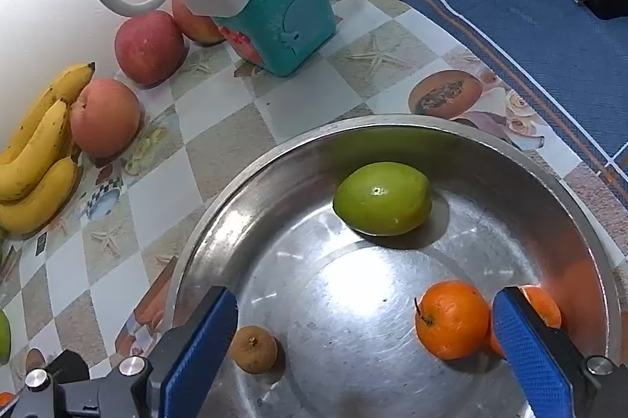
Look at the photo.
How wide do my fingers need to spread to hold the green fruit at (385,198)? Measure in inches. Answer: 2.0 inches.
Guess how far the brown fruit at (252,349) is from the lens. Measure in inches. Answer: 6.8 inches.
